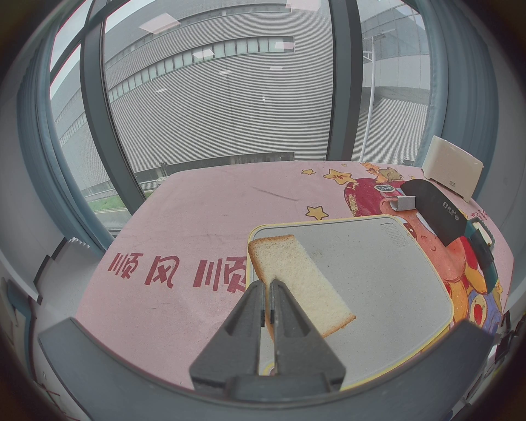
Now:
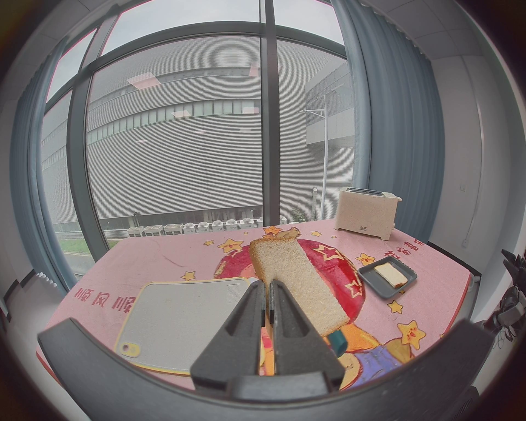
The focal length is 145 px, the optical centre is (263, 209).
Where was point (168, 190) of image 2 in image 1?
[191, 140]
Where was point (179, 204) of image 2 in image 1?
[203, 154]
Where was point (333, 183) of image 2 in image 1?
[379, 136]
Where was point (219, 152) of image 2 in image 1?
[246, 93]
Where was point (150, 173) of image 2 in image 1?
[170, 124]
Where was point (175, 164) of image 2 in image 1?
[197, 110]
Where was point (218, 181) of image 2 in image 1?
[246, 126]
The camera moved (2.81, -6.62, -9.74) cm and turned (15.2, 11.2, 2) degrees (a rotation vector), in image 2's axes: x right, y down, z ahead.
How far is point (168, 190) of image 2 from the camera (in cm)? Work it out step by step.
Match in image 1: (191, 140)
Lens distortion: too large to triangulate
Depth ≈ 83.5 cm
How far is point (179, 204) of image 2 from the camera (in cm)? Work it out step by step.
Match in image 1: (203, 154)
Lens distortion: too large to triangulate
Depth ≈ 87.4 cm
